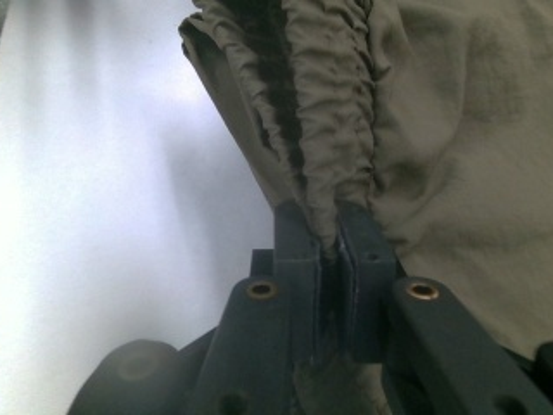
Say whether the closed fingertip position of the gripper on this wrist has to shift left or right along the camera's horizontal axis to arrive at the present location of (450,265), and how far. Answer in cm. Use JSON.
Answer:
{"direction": "right", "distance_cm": 5.2}

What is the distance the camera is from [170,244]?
15.1cm

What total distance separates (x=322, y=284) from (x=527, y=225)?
4.04 inches

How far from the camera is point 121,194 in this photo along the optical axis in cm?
15.9

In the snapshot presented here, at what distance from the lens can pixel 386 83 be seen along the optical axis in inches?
5.18

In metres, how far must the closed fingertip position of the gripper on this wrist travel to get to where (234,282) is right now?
0.049

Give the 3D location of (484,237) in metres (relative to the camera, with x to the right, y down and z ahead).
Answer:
(0.078, 0.011, 0.138)

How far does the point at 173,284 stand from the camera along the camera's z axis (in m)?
0.144

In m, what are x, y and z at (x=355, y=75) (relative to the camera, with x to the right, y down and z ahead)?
(0.021, -0.035, 0.099)

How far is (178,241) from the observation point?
0.152 metres

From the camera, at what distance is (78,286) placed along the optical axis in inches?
5.56

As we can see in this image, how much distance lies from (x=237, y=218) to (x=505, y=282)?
0.345 feet

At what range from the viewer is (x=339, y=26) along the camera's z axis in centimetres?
9.3

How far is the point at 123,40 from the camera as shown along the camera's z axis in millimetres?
199

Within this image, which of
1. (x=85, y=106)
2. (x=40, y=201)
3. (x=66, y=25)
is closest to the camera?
(x=40, y=201)

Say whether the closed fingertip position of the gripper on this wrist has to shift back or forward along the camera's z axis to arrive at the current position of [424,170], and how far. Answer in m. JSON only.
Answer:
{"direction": "forward", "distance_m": 0.026}

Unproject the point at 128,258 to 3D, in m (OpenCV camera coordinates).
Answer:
(-0.057, 0.020, 0.147)

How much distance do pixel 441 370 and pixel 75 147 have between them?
16.9 cm

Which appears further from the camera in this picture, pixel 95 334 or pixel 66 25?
pixel 66 25

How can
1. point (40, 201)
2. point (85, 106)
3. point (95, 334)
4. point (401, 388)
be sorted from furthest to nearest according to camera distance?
1. point (85, 106)
2. point (40, 201)
3. point (95, 334)
4. point (401, 388)

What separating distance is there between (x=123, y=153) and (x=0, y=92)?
0.220 feet

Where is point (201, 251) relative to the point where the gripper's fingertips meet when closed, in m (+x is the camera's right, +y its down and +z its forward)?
(-0.041, 0.011, 0.039)

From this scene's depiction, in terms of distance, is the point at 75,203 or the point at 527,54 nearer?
the point at 75,203

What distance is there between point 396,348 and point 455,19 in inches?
6.54

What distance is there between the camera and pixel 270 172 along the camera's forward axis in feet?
0.350

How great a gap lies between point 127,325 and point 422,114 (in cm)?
14.1

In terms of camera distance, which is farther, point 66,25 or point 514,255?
point 66,25
